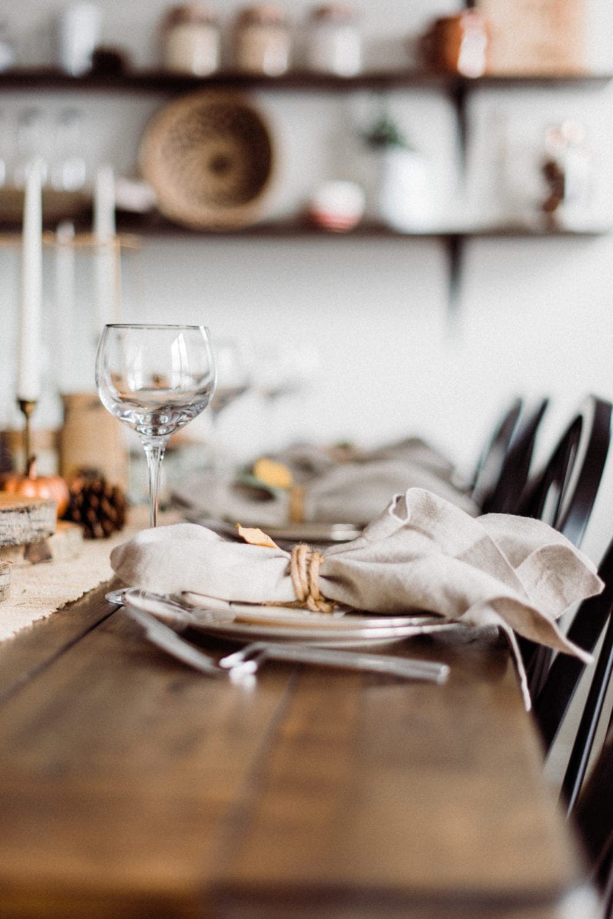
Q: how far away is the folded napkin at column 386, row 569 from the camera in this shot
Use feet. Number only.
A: 3.6
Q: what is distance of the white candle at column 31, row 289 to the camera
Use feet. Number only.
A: 5.2
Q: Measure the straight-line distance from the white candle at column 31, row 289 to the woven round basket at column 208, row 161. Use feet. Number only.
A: 6.3
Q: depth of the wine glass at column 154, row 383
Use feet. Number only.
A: 4.1
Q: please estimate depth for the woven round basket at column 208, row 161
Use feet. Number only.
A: 11.2
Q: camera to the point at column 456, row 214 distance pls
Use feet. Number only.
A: 11.4
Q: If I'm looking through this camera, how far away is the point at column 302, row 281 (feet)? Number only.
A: 11.7
